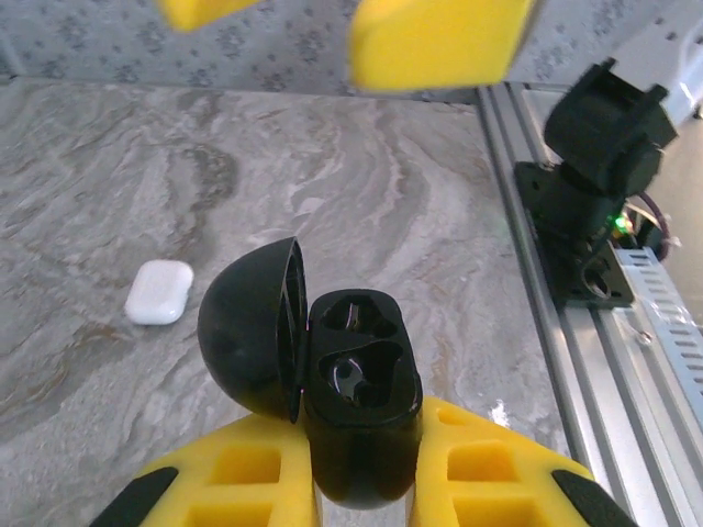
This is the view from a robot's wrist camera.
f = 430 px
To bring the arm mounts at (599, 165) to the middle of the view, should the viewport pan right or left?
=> right
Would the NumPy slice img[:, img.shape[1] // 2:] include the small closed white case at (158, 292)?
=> no
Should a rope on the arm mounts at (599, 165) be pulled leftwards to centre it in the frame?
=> yes
